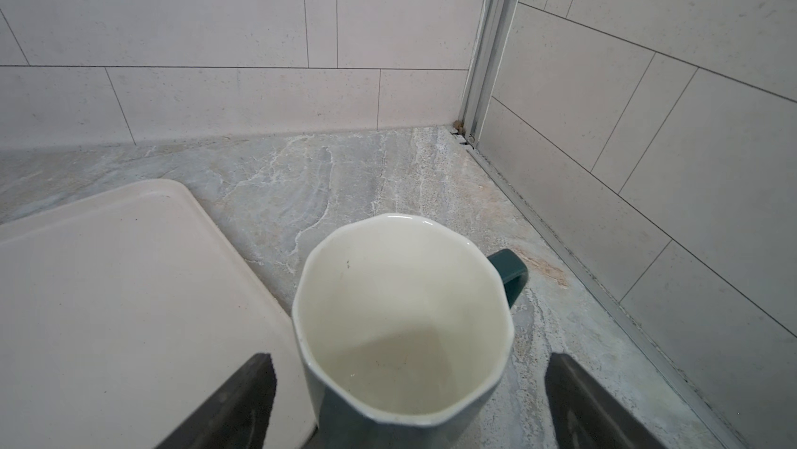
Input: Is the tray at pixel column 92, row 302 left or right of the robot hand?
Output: Left for the tray at pixel column 92, row 302.
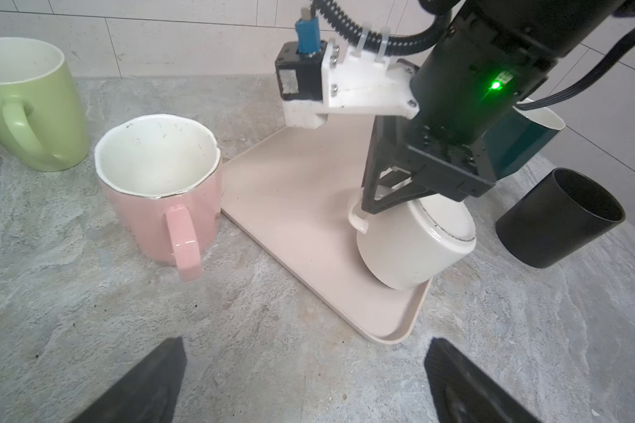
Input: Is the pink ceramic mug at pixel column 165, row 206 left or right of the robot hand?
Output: Left for the pink ceramic mug at pixel column 165, row 206.
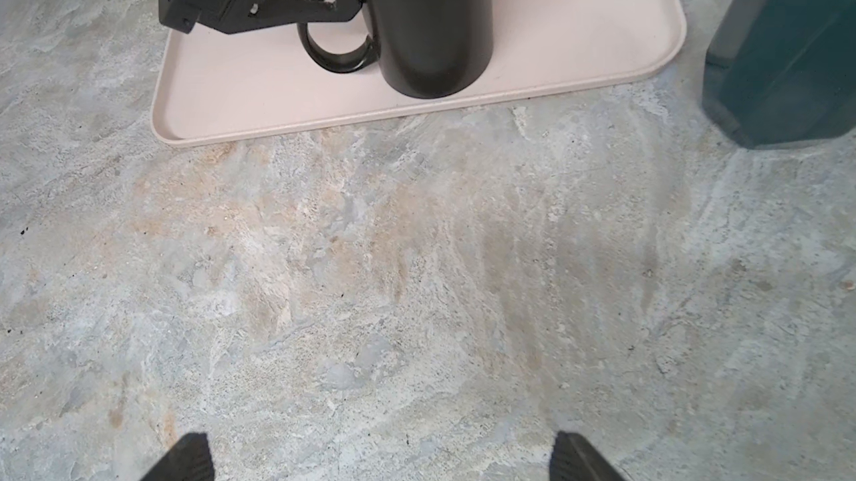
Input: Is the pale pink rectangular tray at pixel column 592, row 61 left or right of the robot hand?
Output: Right for the pale pink rectangular tray at pixel column 592, row 61.
